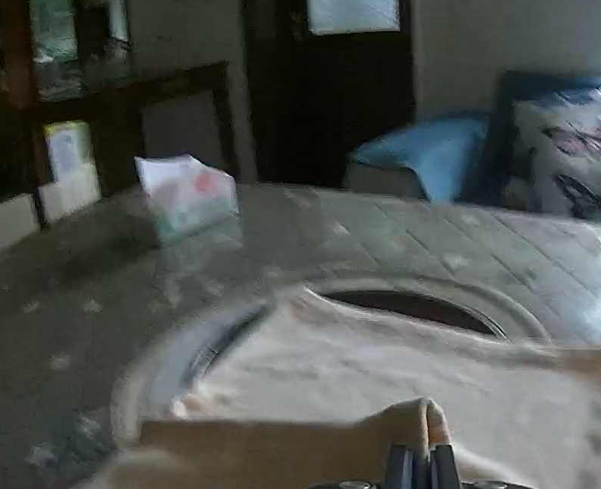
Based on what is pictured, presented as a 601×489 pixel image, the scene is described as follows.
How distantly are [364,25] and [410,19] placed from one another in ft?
1.82

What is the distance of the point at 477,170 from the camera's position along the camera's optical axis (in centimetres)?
171.2

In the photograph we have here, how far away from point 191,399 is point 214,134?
2.54 meters

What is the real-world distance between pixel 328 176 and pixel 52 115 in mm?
1402

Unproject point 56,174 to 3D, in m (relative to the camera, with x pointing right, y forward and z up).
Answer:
(-2.040, 4.367, 0.624)

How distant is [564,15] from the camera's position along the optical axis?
1.74 meters

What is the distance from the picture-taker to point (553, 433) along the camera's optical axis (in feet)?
0.95

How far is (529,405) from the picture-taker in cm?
31.7

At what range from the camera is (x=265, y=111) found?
272.8 cm

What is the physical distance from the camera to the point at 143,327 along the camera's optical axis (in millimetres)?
491

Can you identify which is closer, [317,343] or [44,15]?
[317,343]

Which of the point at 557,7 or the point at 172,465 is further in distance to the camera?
the point at 557,7

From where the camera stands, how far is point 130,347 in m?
0.46

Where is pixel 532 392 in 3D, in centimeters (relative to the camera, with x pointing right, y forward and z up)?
(14.7, 32.9, -9.4)

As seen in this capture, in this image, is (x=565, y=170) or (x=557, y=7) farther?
(x=557, y=7)

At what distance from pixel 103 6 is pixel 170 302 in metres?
3.39

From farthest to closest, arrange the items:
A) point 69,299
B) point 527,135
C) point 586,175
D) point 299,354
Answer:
point 527,135 > point 586,175 > point 69,299 > point 299,354

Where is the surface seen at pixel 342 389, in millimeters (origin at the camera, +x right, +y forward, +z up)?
(27, 368, -97)

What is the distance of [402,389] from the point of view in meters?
0.36

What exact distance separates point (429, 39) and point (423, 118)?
31.8 centimetres

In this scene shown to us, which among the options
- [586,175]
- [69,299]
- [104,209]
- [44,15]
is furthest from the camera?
[44,15]

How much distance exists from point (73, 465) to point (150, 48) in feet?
9.54

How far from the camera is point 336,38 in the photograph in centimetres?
250.1
